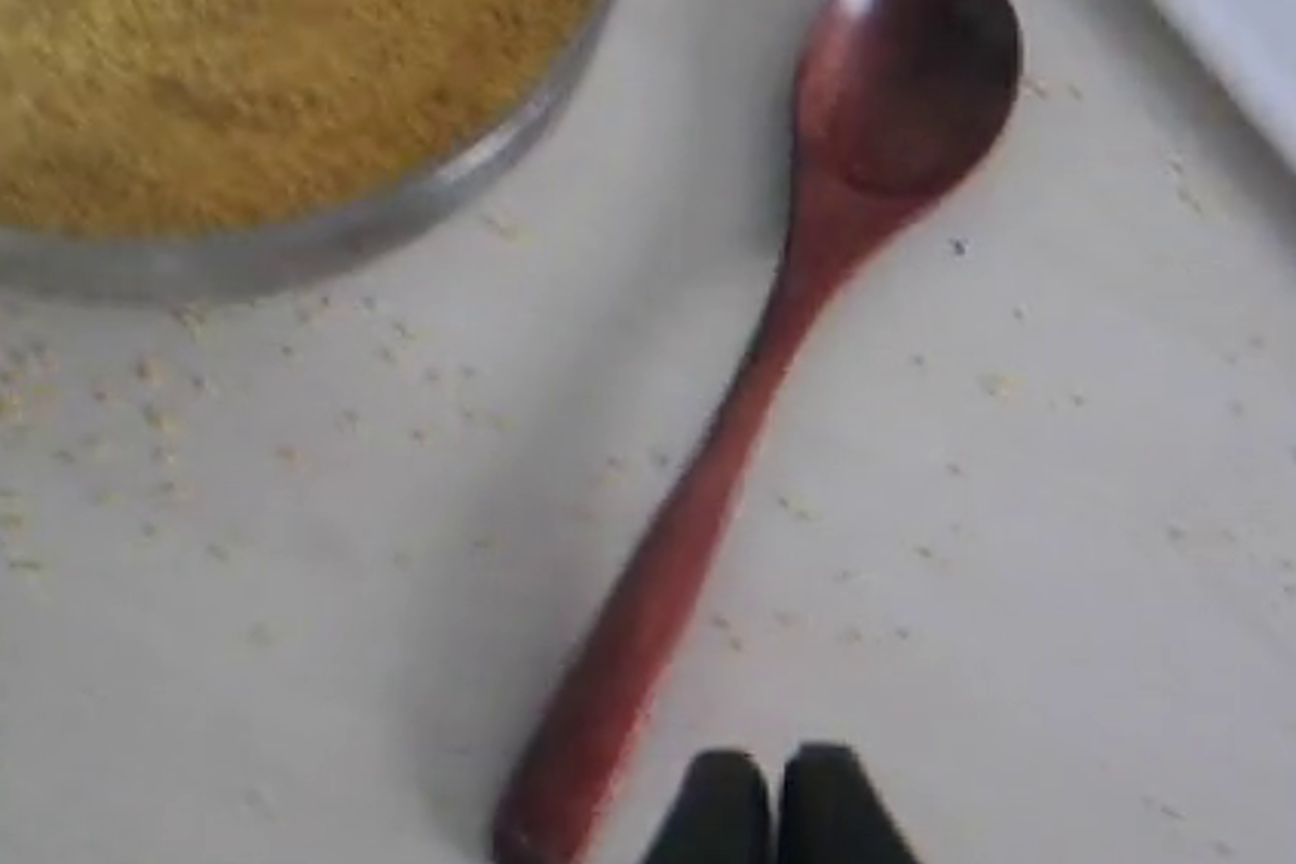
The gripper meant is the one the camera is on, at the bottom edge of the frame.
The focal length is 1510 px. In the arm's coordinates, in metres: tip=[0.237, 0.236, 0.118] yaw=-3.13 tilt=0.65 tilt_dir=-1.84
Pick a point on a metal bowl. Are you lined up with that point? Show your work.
Metal bowl: at (258, 258)
Going straight down, the gripper lands at: (603, 855)
Offset right in the picture ≈ -0.053 m
Offset up in the picture ≈ 0.074 m
Picture right, in the arm's axes = (cos(yaw), sin(yaw)) = (cos(-3.13), sin(-3.13)) = (-1.000, -0.012)
Picture up, in the arm's axes = (-sin(yaw), cos(yaw)) = (0.012, -1.000)
Move = offset right · picture right + offset up · picture up = -0.053 · (-1.000, -0.012) + 0.074 · (0.012, -1.000) = (0.054, -0.073) m
New position = tip + move = (0.237, 0.236) + (0.054, -0.073) = (0.291, 0.163) m
Distance to move = √(0.054² + (-0.073)²) = 0.091 m
Lined up (within 0.02 m)? 0.091 ≥ 0.02, so no
